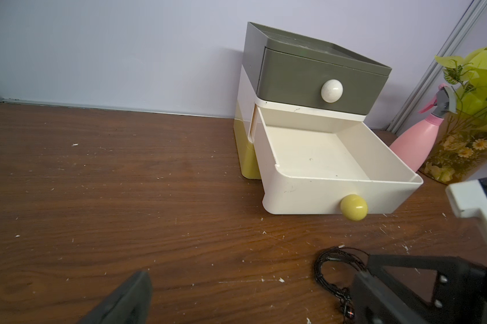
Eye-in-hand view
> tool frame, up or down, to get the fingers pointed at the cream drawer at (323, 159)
Down
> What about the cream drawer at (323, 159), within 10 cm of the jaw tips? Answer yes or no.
No
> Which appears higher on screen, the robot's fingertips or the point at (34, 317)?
The robot's fingertips
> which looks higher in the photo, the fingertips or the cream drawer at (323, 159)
The cream drawer at (323, 159)
